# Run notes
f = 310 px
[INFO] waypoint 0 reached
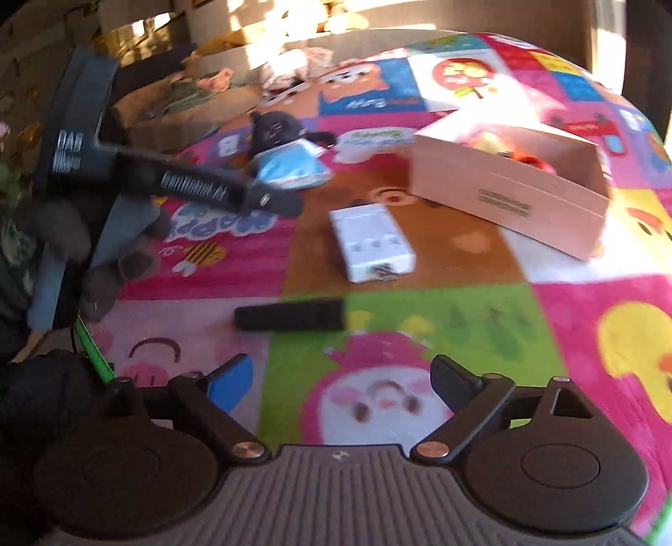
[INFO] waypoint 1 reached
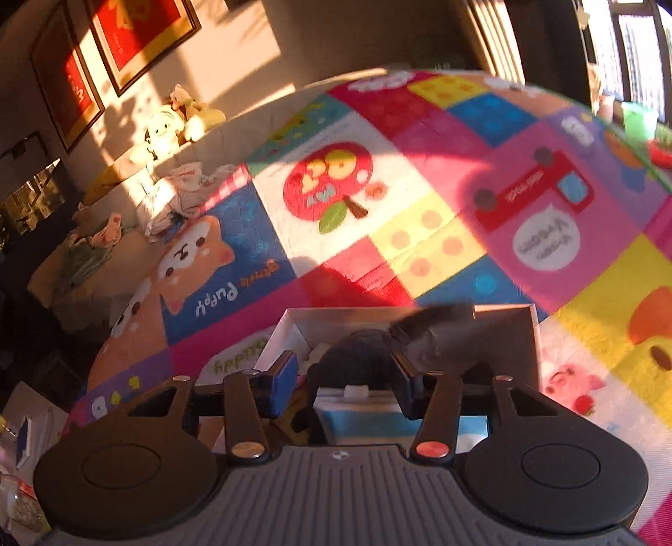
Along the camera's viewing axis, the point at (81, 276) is 1160 millimeters out.
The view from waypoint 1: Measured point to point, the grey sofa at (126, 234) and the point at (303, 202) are 1474 millimeters apart.
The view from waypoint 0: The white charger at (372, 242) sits 242 millimeters from the camera.
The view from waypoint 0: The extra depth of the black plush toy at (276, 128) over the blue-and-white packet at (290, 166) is 60 millimeters.
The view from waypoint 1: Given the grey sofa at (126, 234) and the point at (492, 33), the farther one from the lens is the grey sofa at (126, 234).
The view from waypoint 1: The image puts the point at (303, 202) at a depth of 403 millimeters.
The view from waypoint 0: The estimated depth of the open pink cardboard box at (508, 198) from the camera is 244 millimeters.
